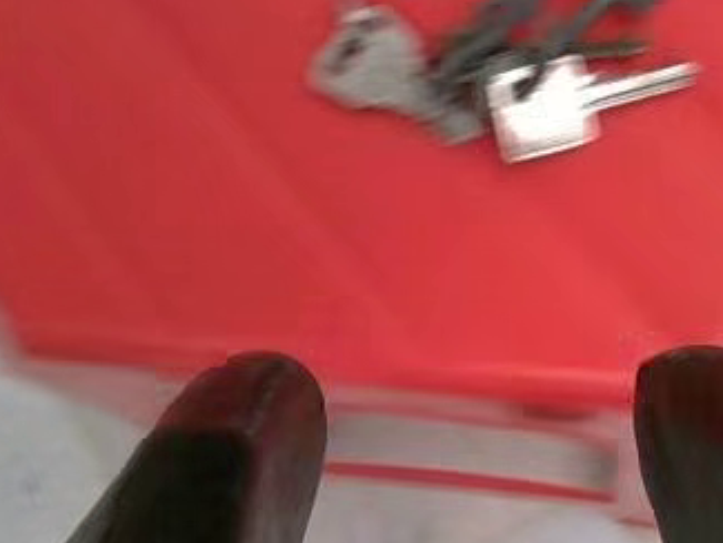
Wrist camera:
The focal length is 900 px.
Prompt: Guess how far the spot at (655,143) is from the lens. In cm, please. Leave out the unit.
Response: 23.6

Prompt: Quick check: how far is the spot at (535,254) from the spot at (655,143), in cm? Leave out the unit.
Response: 4.4

Prompt: Say which is more distant from the camera: the spot at (312,403) or the spot at (381,134).
Response: spot at (381,134)

Prompt: Which is farther away in this picture, the spot at (239,528) or the spot at (535,254)?
Response: spot at (535,254)

Prompt: Camera distance of the spot at (172,234), in cm? Leave out the unit.
Response: 25.9

Prompt: dist the spot at (381,134) to the spot at (530,272), in cm? Leave out the unit.
Response: 5.7

